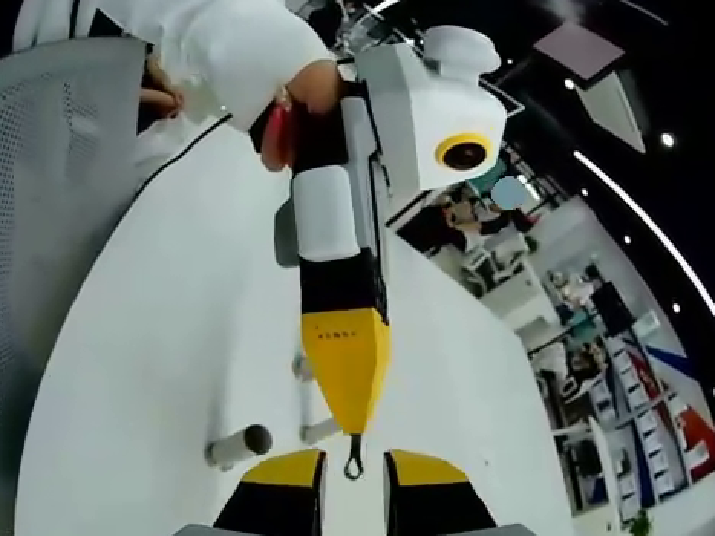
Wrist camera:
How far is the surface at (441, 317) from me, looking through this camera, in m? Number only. 0.636
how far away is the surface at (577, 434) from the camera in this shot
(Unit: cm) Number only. 281.2
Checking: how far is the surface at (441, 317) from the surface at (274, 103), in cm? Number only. 56.2
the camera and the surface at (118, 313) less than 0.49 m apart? yep
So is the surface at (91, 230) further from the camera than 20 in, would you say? nope
